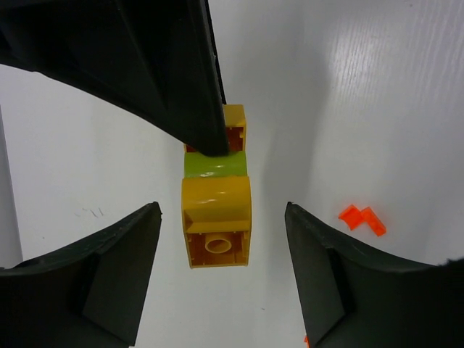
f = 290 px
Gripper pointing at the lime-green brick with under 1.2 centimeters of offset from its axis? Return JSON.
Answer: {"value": false}
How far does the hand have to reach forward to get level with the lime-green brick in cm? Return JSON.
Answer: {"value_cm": 1.1}
